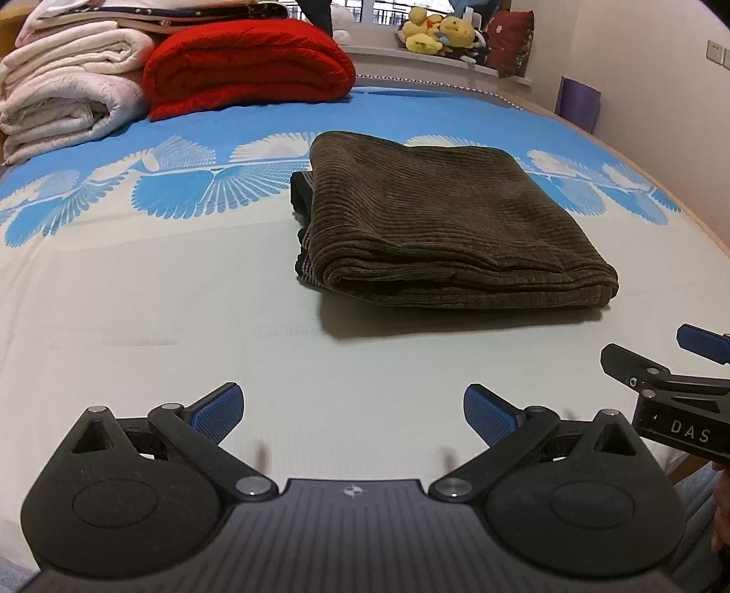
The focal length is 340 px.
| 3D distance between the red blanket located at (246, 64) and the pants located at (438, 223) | 73.1 cm. |
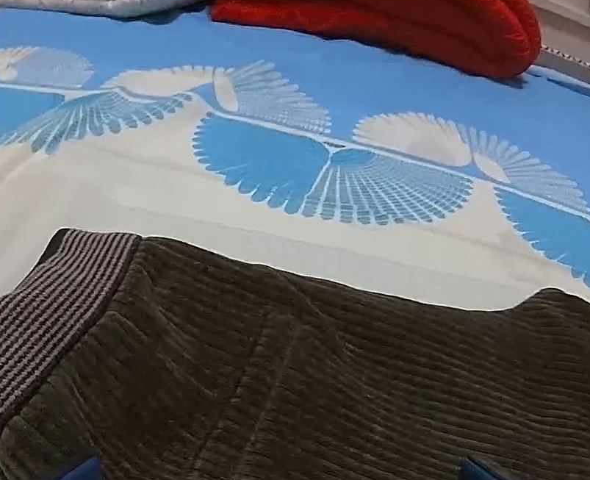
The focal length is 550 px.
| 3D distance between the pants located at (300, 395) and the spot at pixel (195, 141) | 32.2 cm. |
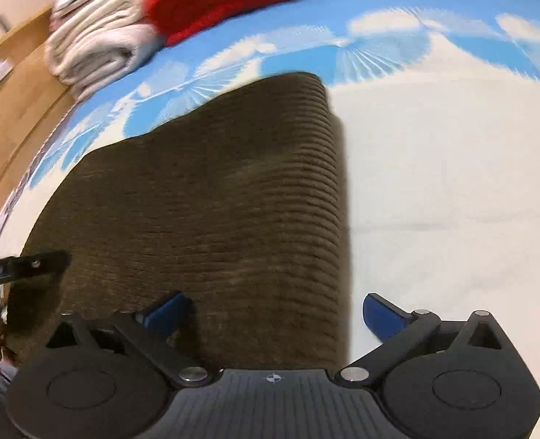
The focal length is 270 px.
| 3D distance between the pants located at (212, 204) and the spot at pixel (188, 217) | 1.8 cm. |
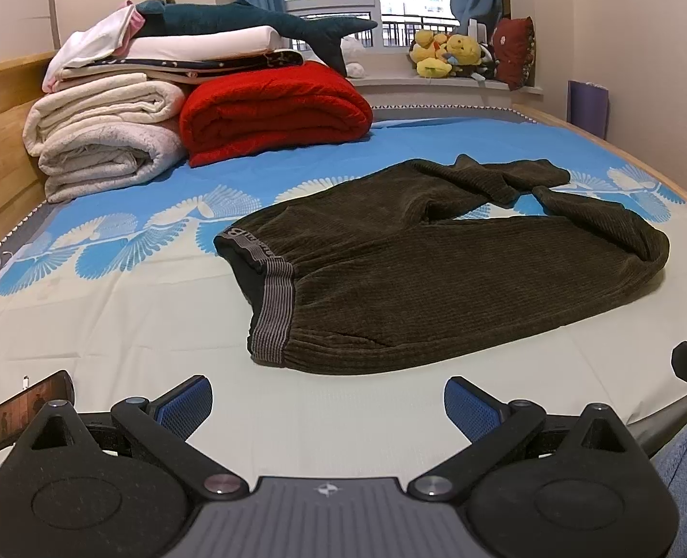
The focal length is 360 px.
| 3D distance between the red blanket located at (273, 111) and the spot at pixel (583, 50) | 155.7 cm. |
